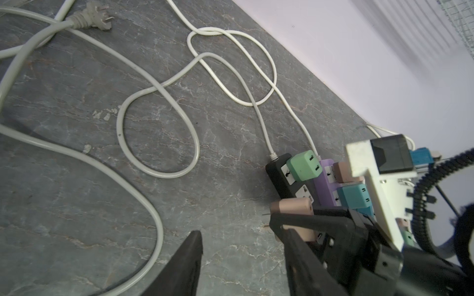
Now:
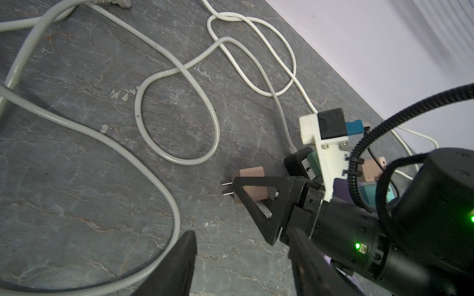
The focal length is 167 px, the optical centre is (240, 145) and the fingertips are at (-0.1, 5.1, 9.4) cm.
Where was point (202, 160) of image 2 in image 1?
[184, 172]
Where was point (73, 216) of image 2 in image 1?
[57, 234]
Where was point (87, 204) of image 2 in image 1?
[71, 222]
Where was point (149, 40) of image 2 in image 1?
[127, 61]
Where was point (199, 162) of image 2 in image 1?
[181, 175]
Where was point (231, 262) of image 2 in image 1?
[215, 268]
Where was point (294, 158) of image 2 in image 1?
[275, 164]
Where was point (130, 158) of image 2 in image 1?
[112, 176]
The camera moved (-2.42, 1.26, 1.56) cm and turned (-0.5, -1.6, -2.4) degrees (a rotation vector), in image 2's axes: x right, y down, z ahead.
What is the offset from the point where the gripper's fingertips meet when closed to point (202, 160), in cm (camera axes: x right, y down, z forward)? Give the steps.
In image 1: (184, 172)
Lens distortion: small
With the camera's turn undone = (184, 172) rotated by (0.5, 1.6, 2.4) degrees = (188, 168)
Parallax in x = 188 − 202 = -14 px
Pixels from centre = 188 − 240 = -52 px
Depth = (focal length × move right − pixels from centre × move ahead) ÷ parallax = (167 × (-2.42) − (-52) × 1.56) ÷ (-14) = (-404.14 − (-81.12)) ÷ (-14) = -323.02 ÷ (-14) = 23.1 cm
Right of the camera ≈ -5.2 cm
Down from the camera ≈ 1.9 cm
Offset = (right, down, depth) − fingertips = (-5.2, 1.9, 23.1) − (-0.1, 5.1, 9.4) = (-5.1, -3.2, 13.7) cm
If I closed now, would that point be between the fingertips? no
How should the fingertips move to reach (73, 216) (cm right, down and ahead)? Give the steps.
In image 1: (57, 234)
Lens distortion: small
With the camera's turn undone = (57, 234) rotated by (0.5, 1.6, 2.4) degrees = (64, 222)
Parallax in x = 64 − 73 = -9 px, too small to triangulate
Depth ≈ 16.3 cm
Right of the camera ≈ -16.4 cm
Down from the camera ≈ 6.5 cm
Offset = (right, down, depth) − fingertips = (-16.4, 6.5, 16.3) − (-0.1, 5.1, 9.4) = (-16.3, 1.4, 6.9) cm
If I closed now, would that point be between the fingertips? no
